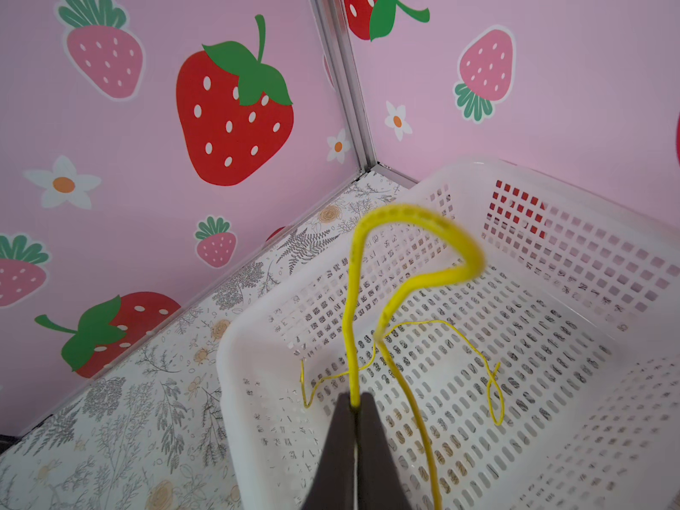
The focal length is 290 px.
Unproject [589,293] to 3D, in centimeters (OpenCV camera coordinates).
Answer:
(24.4, 3.5, 26.6)

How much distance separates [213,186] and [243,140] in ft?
0.268

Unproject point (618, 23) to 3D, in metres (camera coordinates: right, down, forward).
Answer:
(0.210, -0.164, 0.198)

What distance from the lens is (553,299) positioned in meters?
0.296

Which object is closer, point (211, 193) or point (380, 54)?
point (380, 54)

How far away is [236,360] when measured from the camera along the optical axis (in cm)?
26.5

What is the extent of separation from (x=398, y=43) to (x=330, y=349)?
1.253 feet

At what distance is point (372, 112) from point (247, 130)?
8.49 inches

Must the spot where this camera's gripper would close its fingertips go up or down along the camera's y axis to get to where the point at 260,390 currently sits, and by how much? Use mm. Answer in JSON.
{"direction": "down", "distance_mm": 64}

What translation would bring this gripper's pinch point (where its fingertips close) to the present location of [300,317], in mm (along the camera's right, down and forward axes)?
(-46, 14, 212)

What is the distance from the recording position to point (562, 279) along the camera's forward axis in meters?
0.284

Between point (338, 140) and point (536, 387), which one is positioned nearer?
point (536, 387)

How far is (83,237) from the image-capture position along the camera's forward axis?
1.306 feet

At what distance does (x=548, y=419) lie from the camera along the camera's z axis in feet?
0.795

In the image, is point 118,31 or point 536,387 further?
point 118,31

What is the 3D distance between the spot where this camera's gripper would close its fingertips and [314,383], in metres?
0.251

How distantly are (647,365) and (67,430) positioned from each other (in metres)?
0.643

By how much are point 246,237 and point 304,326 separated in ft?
0.918

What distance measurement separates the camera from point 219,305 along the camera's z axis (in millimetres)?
453

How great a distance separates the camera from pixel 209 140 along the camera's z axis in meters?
0.425

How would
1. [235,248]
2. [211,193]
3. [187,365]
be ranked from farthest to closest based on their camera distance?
[235,248] → [211,193] → [187,365]

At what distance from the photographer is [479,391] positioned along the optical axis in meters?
0.272

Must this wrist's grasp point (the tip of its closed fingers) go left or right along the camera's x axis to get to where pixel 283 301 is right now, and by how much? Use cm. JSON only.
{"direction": "left", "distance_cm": 6.0}

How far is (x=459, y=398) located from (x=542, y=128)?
27.3cm

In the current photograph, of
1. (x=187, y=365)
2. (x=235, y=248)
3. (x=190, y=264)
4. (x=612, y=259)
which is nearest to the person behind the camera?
(x=612, y=259)

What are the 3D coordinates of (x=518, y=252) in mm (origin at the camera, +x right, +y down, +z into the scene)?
(208, -3, 320)

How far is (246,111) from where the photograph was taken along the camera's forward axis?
0.435 meters
